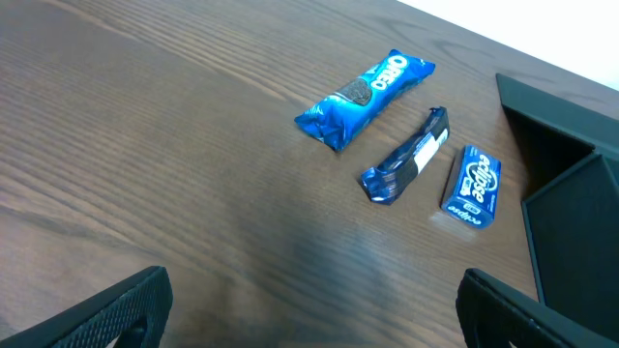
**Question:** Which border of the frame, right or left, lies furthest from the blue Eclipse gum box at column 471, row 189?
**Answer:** Left.

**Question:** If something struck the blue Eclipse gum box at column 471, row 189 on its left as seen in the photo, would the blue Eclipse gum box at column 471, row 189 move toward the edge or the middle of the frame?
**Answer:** The edge.

